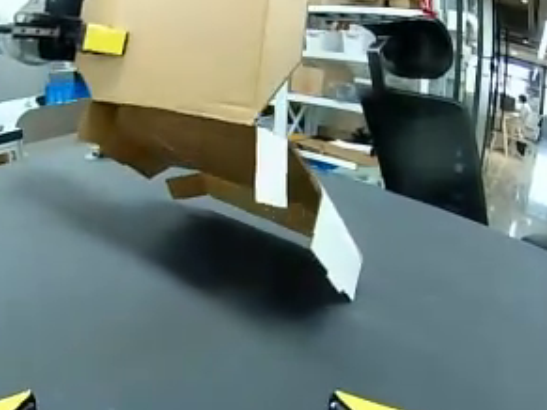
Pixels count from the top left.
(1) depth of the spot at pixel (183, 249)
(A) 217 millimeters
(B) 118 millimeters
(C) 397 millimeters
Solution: (C)
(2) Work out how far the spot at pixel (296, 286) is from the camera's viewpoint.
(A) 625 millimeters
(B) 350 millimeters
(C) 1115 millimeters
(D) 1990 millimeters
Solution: (B)
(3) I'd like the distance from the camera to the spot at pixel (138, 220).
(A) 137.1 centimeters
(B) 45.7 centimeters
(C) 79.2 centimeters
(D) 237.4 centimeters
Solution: (B)
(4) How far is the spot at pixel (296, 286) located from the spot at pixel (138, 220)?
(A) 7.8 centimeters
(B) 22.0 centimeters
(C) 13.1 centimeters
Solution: (B)
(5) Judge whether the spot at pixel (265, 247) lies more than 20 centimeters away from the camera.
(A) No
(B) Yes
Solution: (B)
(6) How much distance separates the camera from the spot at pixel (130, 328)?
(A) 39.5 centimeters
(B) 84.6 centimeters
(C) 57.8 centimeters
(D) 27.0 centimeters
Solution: (D)
